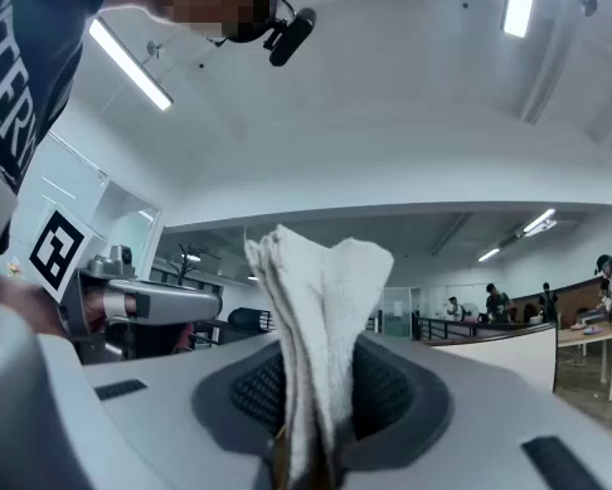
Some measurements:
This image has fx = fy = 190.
Relative to the camera, the cloth at 315,326 sits at a depth of 0.3 ft.
Seen from the camera, the surface at 329,166 lies at a depth of 6.0 ft.
Depth-wise, of the surface at 414,142 and the surface at 339,344, the nearer is the surface at 339,344.
The distance between the camera and the surface at 192,234 comes out to 11.9 ft.
Along the camera's viewing axis, the surface at 462,173 is 4.3 ft out.
The surface at 231,233 lies at roughly 12.7 ft from the camera.
The Euclidean distance from the cloth at 315,326 to the surface at 231,124 measures 9.9 ft.
